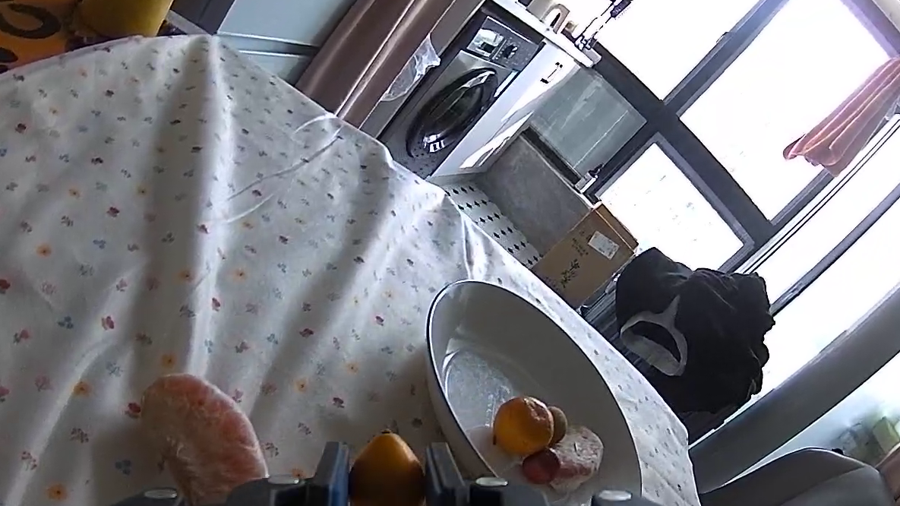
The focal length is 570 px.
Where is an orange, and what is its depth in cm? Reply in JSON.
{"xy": [524, 424], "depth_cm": 34.4}
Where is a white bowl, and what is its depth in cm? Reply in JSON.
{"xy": [491, 348], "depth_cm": 41.8}
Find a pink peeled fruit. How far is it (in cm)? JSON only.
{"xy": [199, 431], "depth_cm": 22.0}
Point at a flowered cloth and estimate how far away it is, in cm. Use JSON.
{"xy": [85, 225], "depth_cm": 26.9}
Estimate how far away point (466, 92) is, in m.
1.810
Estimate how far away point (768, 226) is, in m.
2.269
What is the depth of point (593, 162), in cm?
271.8
